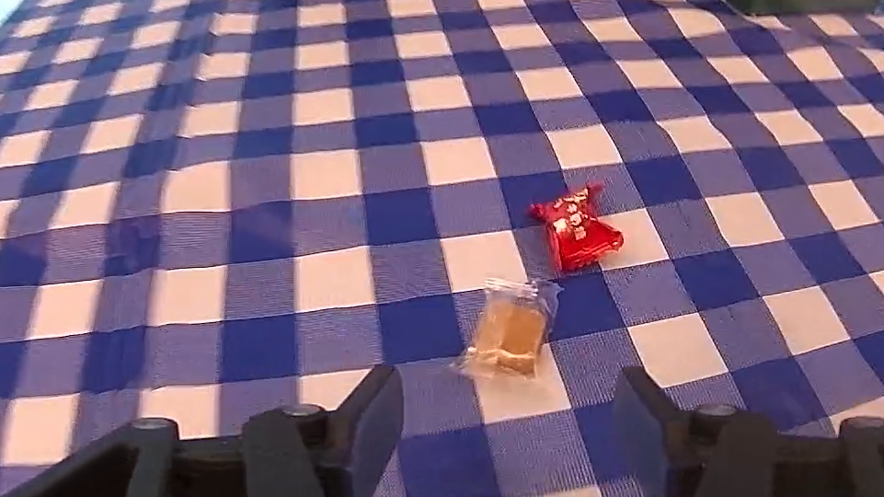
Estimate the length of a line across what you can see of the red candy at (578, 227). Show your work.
Real size ≈ 2.7 cm
Edge pixels: (563, 196), (594, 261)
Size in pixels = √((594 − 563)² + (261 − 196)²) = 72 px
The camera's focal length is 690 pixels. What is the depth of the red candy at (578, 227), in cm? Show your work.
Distance = focal length × real size ÷ size in pixels = 690 × 2.7 ÷ 72 = 25.9 cm
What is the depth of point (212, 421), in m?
0.194
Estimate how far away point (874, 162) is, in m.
0.308
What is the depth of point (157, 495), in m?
0.071
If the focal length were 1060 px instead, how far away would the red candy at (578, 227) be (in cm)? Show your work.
Distance = focal length × real size ÷ size in pixels = 1060 × 2.7 ÷ 72 = 39.8 cm
